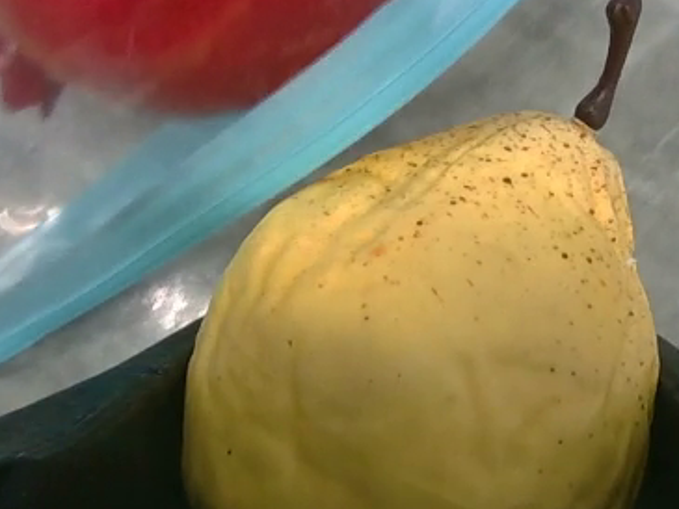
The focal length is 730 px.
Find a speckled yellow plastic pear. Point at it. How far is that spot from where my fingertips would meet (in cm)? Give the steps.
Where the fingertips would meet: pixel (419, 330), depth ~ 14.9 cm
Speckled yellow plastic pear: pixel (423, 337), depth ~ 8.9 cm
Forward = object depth - fingertip depth = 8.9 - 14.9 = -6.0 cm
Right of the fingertips ~ 0.3 cm
Down from the fingertips ~ -0.7 cm
Total distance = sqrt(forward**2 + right**2 + down**2) = sqrt((-6.0)**2 + 0.3**2 + (-0.7)**2) = 6.0 cm
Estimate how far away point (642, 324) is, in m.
0.106
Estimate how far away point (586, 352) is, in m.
0.095
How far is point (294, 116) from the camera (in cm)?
11.3
